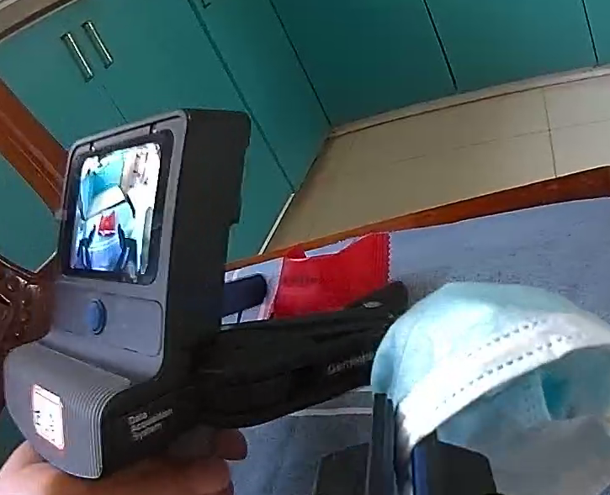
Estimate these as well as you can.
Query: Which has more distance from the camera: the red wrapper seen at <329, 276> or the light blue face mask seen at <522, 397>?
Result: red wrapper
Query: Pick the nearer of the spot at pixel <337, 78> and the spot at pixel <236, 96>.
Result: spot at pixel <236, 96>
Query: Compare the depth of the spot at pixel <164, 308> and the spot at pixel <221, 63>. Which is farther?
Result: spot at pixel <221, 63>
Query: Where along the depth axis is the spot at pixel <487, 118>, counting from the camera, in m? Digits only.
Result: 1.31
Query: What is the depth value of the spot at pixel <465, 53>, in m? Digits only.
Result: 1.32
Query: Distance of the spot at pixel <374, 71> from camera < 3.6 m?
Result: yes
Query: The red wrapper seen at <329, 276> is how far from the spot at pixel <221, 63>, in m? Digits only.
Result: 1.04
